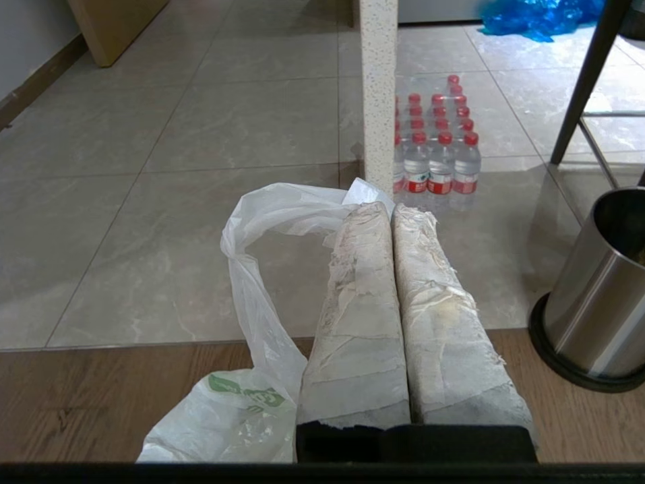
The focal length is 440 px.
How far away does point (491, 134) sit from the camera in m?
1.378

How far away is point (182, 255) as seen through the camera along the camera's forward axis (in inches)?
42.79

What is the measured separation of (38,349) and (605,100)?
1848mm

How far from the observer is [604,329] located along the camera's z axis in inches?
26.67

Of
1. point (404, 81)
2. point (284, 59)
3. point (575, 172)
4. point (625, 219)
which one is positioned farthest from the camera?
point (284, 59)

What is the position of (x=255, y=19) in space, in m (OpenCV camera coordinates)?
(-0.354, -1.184, 2.348)

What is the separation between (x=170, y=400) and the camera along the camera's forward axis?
815 mm

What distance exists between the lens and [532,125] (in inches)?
55.53

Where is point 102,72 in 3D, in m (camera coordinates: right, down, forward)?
(-0.952, -0.736, 1.954)

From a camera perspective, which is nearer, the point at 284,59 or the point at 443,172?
the point at 443,172

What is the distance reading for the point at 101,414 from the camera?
809 mm

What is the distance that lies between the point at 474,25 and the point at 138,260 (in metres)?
1.919

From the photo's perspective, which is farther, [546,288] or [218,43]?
[218,43]

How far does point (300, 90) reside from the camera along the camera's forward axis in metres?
1.694

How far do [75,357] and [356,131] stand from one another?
1.013 metres

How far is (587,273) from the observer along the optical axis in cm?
66.3

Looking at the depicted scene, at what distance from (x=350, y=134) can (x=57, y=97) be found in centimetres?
121.8
